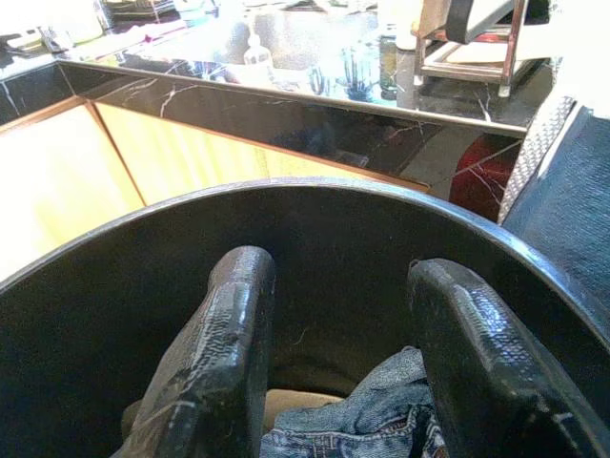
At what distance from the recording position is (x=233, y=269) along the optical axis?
8.1 cm

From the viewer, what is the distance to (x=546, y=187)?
0.330m

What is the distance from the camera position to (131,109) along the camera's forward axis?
2.986 ft

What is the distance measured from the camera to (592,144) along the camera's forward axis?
268 mm

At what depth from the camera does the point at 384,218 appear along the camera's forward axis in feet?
0.660

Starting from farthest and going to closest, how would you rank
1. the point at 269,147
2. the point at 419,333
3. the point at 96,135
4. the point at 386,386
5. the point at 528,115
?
the point at 96,135 > the point at 269,147 > the point at 528,115 > the point at 386,386 > the point at 419,333

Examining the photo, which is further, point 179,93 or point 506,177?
point 179,93

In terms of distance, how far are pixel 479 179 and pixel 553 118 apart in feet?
0.401

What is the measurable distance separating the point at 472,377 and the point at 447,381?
0.013 metres

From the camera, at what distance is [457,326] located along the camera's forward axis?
7.1 centimetres

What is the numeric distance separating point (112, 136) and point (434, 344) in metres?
1.212

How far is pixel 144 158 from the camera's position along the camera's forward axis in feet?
3.459

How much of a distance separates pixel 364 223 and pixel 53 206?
1.162 metres

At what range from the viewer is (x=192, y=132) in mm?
821

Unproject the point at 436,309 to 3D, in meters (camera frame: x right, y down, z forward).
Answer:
(0.027, 0.017, 0.082)

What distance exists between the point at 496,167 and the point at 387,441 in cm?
29.9

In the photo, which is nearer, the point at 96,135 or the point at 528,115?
the point at 528,115

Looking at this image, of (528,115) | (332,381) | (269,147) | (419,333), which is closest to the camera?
(419,333)

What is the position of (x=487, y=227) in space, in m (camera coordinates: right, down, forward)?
(0.079, -0.001, 0.170)

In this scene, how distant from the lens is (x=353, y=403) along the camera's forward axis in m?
0.235

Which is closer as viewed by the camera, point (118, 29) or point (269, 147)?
point (269, 147)

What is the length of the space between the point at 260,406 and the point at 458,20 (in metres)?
0.375

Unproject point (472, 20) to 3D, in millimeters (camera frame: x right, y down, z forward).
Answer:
(146, -186, 344)
